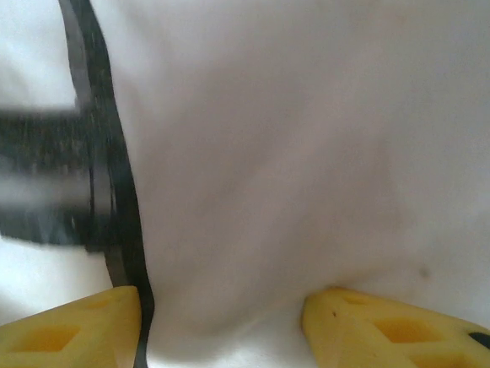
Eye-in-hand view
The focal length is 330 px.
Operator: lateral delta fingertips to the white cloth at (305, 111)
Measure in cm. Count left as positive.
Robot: -2.0
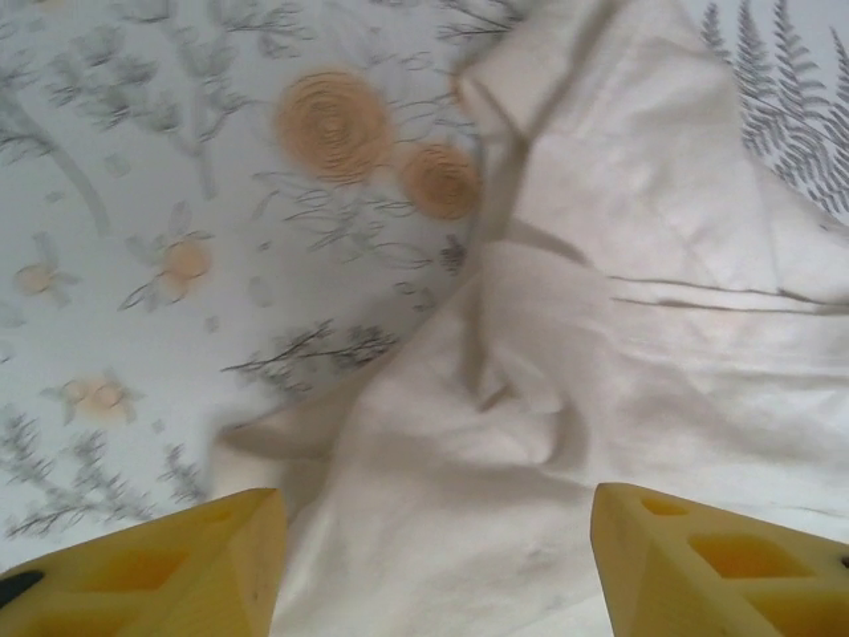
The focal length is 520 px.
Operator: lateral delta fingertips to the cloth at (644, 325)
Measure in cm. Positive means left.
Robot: -7.3
